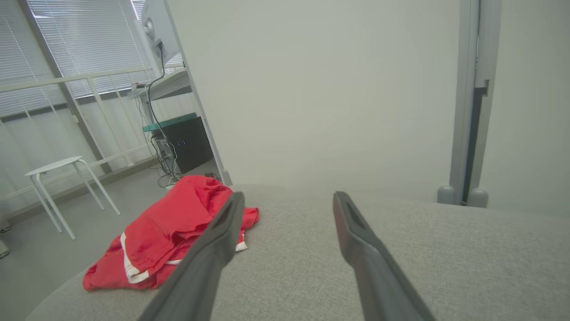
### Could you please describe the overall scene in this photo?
A crumpled red cloth with white trim lies on a grey, textured surface in front of a plain pale panel. On the left, the room opens up to show a small white stool, a railing and windows with blinds. Two dark gripper fingers reach in from the bottom of the view.

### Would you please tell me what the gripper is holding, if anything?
The gripper does not appear to be holding anything, as the space between its fingers is empty.

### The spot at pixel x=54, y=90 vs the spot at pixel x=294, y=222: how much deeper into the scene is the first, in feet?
4.9

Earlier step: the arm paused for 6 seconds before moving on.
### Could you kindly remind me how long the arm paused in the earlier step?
The arm paused for 6 seconds.

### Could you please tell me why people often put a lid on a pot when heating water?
A lid keeps heat in, so the water boils sooner.

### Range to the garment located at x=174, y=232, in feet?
0.9

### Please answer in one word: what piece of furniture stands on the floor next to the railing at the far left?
Stool

